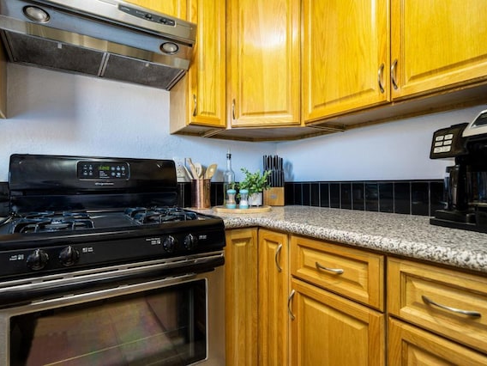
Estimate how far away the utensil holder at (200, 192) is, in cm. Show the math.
Edges: (201, 179), (201, 209)
Actual span ≈ 18.4 cm
Span in the image = 209 - 179 = 30 px
Focal length ≈ 280 px
Depth = focal length · actual span / span in the image = 280 · 18.4 / 30 = 171.7 cm
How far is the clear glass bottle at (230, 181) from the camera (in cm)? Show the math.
Edges: (227, 152), (228, 202)
Actual span ≈ 33.5 cm
Span in the image = √((228 - 227)² + (202 - 152)²) = 50 px
Depth = focal length · actual span / span in the image = 280 · 33.5 / 50 = 187.6 cm
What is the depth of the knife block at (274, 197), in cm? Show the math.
Edges: (263, 196), (284, 196)
Actual span ≈ 14.5 cm
Span in the image = 284 - 263 = 21 px
Depth = focal length · actual span / span in the image = 280 · 14.5 / 21 = 193.3 cm
